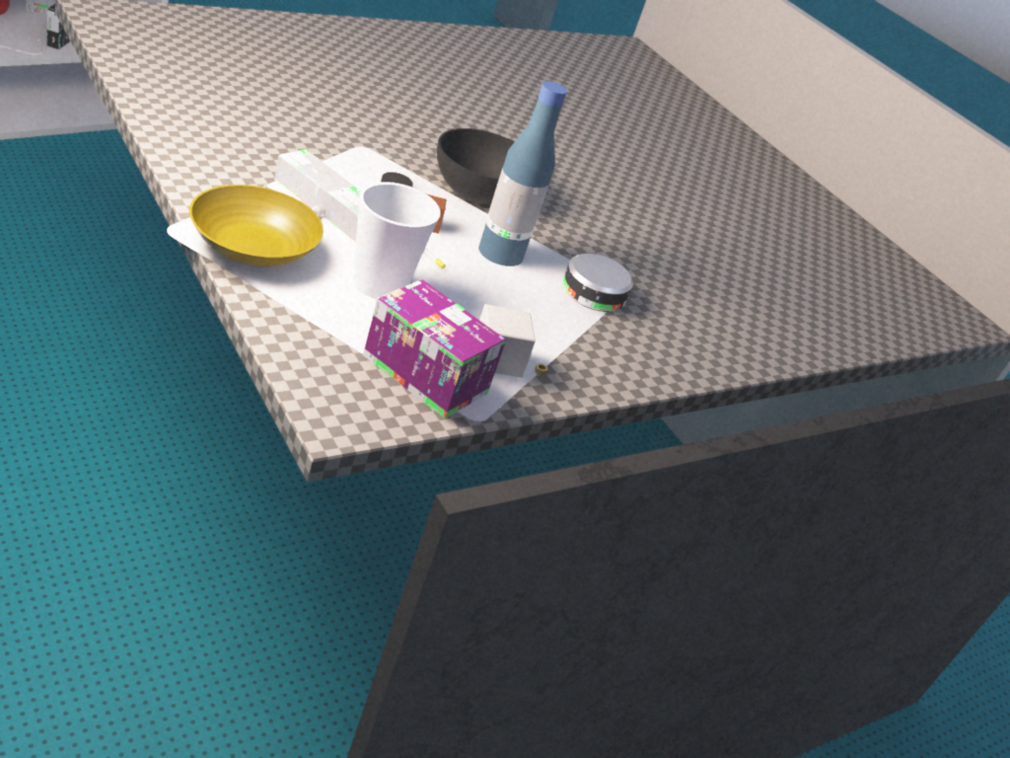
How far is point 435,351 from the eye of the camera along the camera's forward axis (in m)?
1.069

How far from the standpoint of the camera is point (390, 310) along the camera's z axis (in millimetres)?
1089

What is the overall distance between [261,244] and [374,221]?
16.2cm

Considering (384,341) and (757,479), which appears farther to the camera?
(384,341)

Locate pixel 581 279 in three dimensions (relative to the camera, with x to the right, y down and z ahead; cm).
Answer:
(9.4, -12.2, 132.4)

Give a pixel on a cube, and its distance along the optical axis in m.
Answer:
(514,336), 1.151 m

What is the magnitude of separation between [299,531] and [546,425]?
0.759 metres

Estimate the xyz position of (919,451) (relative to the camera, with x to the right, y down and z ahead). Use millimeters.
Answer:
(435, 76, 1131)

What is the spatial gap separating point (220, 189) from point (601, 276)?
0.467 meters

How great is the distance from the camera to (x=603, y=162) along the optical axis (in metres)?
1.693

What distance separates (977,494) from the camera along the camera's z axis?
131.3 centimetres

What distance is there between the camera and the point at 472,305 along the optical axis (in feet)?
4.173

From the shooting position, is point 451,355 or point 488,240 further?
point 488,240

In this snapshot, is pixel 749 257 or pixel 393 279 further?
pixel 749 257

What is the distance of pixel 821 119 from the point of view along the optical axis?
1862 millimetres

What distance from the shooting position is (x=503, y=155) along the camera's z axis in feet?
4.990

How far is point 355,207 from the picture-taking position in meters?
1.299

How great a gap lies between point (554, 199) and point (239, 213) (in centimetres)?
48.0
